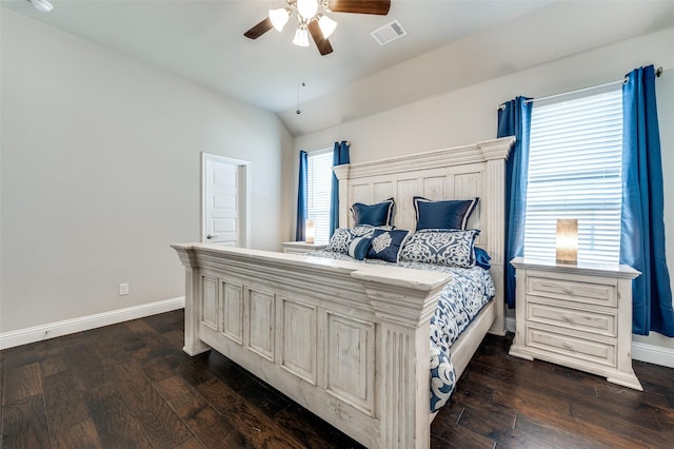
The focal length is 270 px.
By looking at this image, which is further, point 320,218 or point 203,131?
point 320,218

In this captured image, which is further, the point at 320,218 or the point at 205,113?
the point at 320,218

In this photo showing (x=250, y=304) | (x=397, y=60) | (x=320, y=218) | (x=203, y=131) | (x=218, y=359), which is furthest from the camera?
(x=320, y=218)

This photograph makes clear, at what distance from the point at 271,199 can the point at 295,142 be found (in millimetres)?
1175

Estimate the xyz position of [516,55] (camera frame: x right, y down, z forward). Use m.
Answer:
(1.74, -1.64, 2.61)

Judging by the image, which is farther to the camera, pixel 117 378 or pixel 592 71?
pixel 592 71

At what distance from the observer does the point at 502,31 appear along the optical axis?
2490mm

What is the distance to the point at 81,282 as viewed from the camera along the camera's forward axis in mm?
2775

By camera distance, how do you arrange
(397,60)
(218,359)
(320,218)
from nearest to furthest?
(218,359)
(397,60)
(320,218)

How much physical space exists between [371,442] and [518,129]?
2.89 m

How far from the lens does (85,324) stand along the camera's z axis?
109 inches

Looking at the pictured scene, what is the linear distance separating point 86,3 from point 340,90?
2.63 m

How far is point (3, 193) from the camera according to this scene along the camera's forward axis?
2.37m

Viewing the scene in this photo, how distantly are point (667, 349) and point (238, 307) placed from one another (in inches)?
130

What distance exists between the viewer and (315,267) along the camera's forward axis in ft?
4.20

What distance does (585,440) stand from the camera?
138 cm

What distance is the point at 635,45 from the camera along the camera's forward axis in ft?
7.28

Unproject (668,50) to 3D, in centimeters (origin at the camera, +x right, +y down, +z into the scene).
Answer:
(260, -137, 211)

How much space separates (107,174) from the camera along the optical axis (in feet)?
9.61

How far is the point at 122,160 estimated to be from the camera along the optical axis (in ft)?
9.94

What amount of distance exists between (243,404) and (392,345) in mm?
1163

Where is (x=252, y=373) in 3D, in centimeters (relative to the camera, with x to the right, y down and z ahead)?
(-61, 107, 193)

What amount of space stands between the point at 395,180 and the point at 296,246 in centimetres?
166
